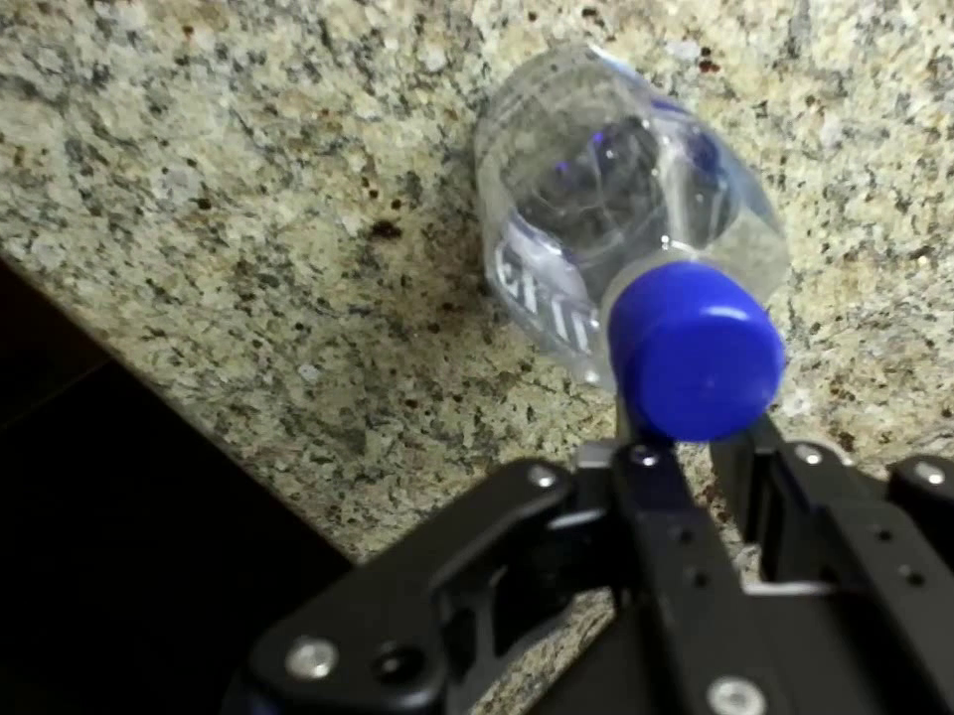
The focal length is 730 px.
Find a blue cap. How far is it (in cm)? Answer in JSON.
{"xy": [710, 376], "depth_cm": 12.4}
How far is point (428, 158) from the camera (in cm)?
28.0
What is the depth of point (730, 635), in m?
0.078
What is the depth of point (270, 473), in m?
0.349
